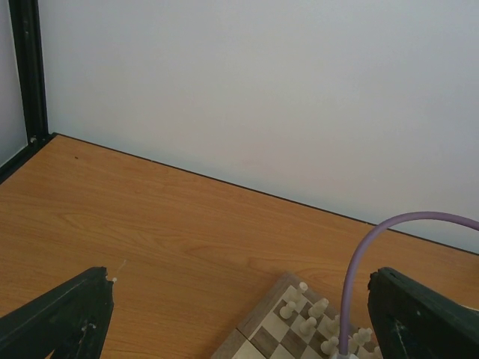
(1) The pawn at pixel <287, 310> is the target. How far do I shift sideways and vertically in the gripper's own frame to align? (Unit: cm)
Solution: In the gripper frame, pointing the fingers straight at the pawn at pixel <287, 310> calls for a shift of 6.6 centimetres right and 26.6 centimetres down.
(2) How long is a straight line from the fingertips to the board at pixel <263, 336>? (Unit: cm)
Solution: About 33.4 centimetres from the board at pixel <263, 336>.
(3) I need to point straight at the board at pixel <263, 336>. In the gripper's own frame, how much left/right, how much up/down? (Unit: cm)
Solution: To line the gripper up with the board at pixel <263, 336> in its own frame, it should move 3.1 centimetres right and 27.3 centimetres down.
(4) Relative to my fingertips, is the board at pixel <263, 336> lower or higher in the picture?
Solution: The board at pixel <263, 336> is lower in the picture.
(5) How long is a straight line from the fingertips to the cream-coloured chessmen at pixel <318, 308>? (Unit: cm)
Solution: About 37.0 centimetres from the cream-coloured chessmen at pixel <318, 308>.
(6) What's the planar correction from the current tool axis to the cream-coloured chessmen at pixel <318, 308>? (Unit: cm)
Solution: The alignment correction needed for the cream-coloured chessmen at pixel <318, 308> in the gripper frame is 11.2 centimetres right and 26.8 centimetres down.
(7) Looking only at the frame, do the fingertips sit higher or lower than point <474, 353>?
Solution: In the frame, the fingertips appear higher than point <474, 353>.
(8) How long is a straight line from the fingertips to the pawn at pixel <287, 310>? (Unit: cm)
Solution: About 35.4 centimetres from the pawn at pixel <287, 310>.
